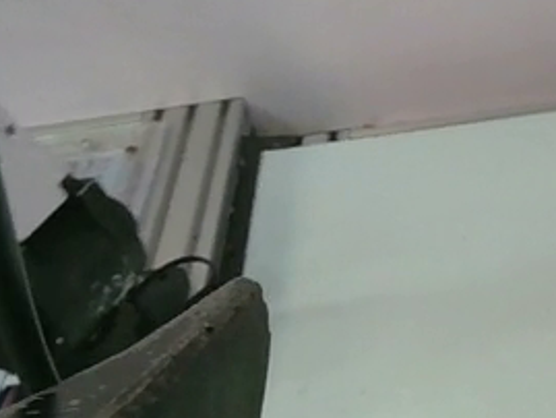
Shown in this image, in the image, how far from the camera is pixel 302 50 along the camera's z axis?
2.494ft

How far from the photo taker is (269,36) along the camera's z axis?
75.4cm

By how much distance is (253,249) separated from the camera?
0.646 m

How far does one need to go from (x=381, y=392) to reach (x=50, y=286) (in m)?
0.191

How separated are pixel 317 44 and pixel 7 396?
0.358 meters

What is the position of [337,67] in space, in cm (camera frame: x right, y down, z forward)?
(5.4, -12.1, 76.6)

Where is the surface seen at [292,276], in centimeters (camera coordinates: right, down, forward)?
(1.2, 4.5, 61.3)

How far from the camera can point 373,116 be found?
2.613 feet

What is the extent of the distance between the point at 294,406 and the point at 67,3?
40.2 cm

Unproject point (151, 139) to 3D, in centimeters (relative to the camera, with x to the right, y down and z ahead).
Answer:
(-10.1, -5.8, 77.9)

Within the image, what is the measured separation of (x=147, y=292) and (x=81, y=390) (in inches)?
20.10

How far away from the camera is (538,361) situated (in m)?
0.505

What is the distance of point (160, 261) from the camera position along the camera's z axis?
2.153ft

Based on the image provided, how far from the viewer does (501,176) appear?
0.634 m

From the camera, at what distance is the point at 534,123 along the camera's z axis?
672 mm

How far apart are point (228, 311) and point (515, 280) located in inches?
17.97

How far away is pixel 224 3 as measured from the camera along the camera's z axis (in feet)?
2.427
